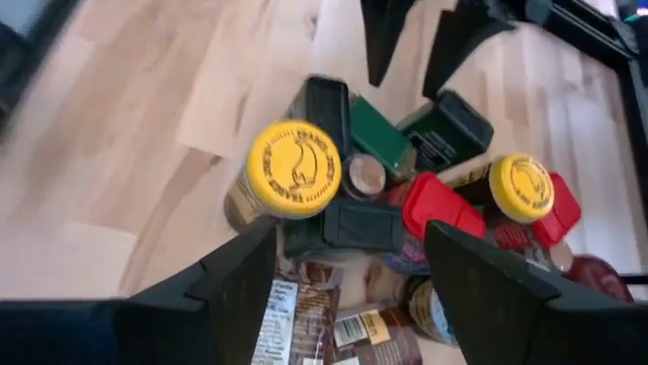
(1) Estimate the left/right move needed to align the gripper with the brown packet at <303, 319>. Answer in a sentence.
Solution: I'd say 25 millimeters to the left.
(2) sideways + vertical offset from gripper axis to the yellow-lidded jar at <295, 169>
Tell me briefly.
Solution: Approximately 24 millimeters to the left and 3 millimeters up.
(3) How far forward along the tool axis does the yellow-lidded jar at <295, 169> sit relative to the gripper's fingertips? Tell me briefly.
Solution: The yellow-lidded jar at <295, 169>: 60 millimeters.
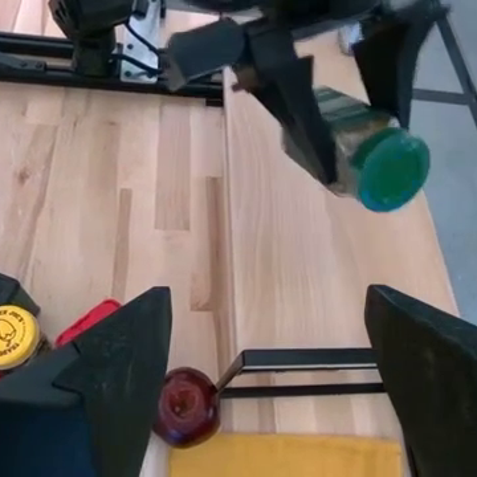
(4) Estimate the left/right move needed to align the gripper with the jar at <365, 146>. Answer in a sentence.
Solution: I'd say 61 millimeters to the right.
(5) How far forward along the tool axis does the jar at <365, 146> sit relative to the gripper's fingertips? Tell me briefly.
Solution: The jar at <365, 146>: 134 millimeters.
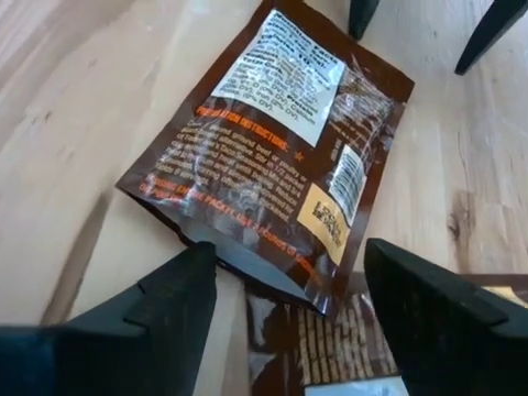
(6) Estimate the left/right move needed to align the gripper with the packet at <272, 143>. Answer in a sentence.
Solution: I'd say 7 millimeters to the left.
(7) How far forward along the tool axis does the packet at <272, 143> sit relative to the gripper's fingertips? Tell me briefly.
Solution: The packet at <272, 143>: 11 millimeters.
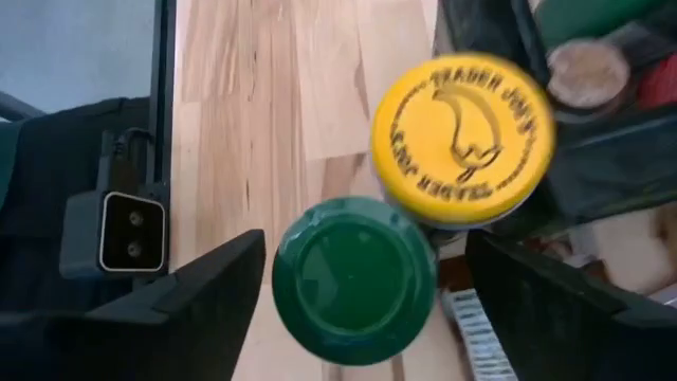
(8) Estimate the left/right move needed to align the gripper with the green-lidded oregano jar at <354, 280>. Answer in a sentence.
Solution: I'd say 6 millimeters to the left.
